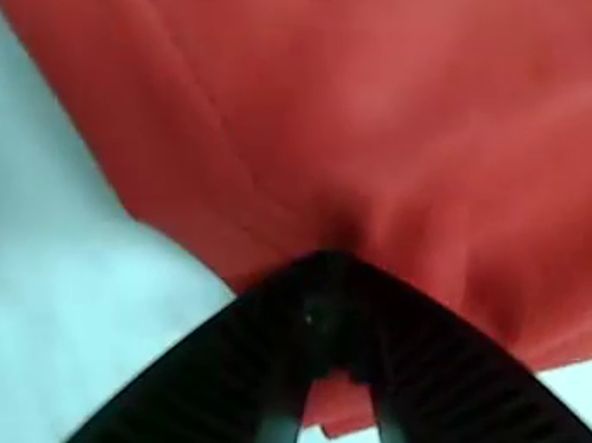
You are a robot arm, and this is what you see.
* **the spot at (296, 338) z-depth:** 11.2 cm.
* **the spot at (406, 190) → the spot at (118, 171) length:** 4.5 cm.
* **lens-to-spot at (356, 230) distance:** 12.5 cm.
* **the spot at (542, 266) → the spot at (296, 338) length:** 4.3 cm.
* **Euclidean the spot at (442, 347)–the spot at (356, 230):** 2.7 cm.
